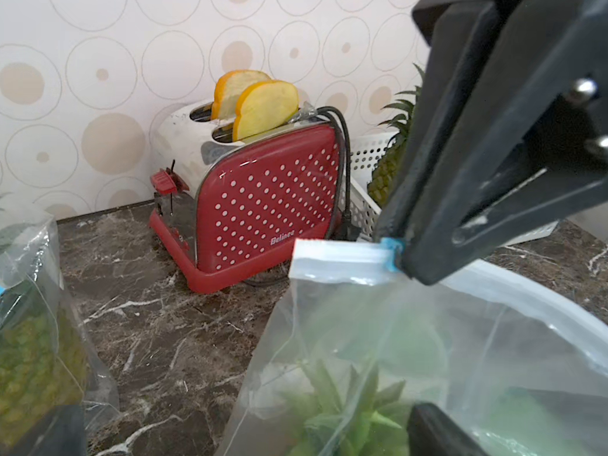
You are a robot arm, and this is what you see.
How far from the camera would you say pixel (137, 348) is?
46.0 cm, roughly.
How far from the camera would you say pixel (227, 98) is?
52.1 cm, roughly.
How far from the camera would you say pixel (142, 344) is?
46.5 cm, roughly.
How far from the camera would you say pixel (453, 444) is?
8.7 cm, roughly.
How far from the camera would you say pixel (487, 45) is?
12.9 cm, roughly.
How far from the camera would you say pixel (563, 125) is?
12.9 cm, roughly.
